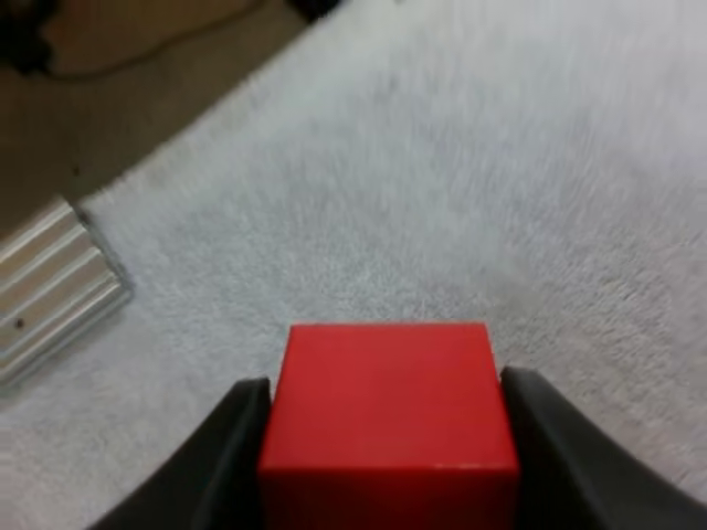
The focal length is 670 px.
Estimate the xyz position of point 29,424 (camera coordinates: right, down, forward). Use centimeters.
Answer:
(-18.3, 8.2, 37.3)

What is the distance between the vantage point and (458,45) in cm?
40.9

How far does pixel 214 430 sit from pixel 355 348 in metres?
0.04

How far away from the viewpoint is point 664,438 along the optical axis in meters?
0.31

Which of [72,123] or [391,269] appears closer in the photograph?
[391,269]

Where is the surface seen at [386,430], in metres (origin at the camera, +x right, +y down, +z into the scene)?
(0.004, 0.025, 0.108)

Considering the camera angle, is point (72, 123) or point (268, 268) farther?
point (72, 123)

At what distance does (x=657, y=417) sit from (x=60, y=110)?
1.26 metres

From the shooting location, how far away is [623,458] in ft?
0.29

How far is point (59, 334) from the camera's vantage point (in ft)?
1.27

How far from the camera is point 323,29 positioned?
437 mm

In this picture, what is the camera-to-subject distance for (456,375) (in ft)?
0.40

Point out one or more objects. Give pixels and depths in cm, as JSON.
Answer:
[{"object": "red cube", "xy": [387, 424], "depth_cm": 11.0}]

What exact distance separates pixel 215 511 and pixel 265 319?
0.943ft

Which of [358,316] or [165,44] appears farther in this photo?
[165,44]

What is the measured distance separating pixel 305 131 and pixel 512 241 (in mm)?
142

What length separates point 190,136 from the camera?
0.43 meters

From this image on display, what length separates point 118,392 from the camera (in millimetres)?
369
